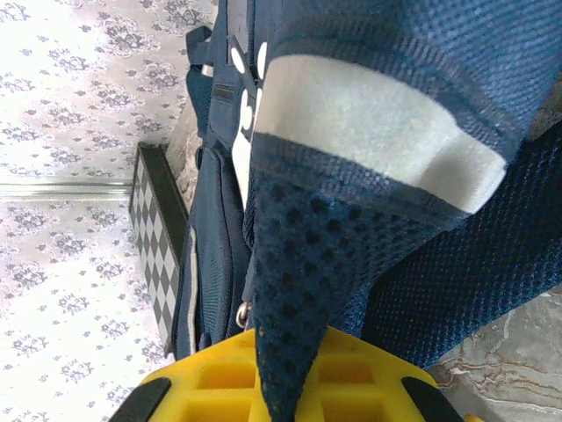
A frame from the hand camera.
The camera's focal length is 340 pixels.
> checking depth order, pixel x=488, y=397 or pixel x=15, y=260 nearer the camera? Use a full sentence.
In the depth comparison of pixel x=488, y=397 and pixel x=15, y=260, the closer one is pixel x=488, y=397.
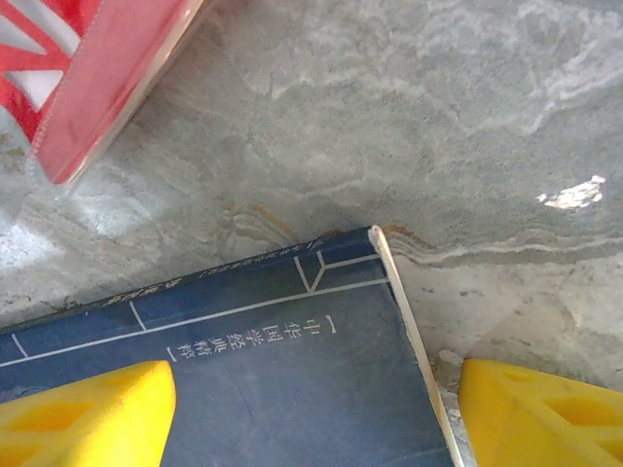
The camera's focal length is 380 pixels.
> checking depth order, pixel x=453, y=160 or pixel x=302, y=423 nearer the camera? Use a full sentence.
In the depth comparison of pixel x=453, y=160 and pixel x=302, y=423, the closer one is pixel x=453, y=160.
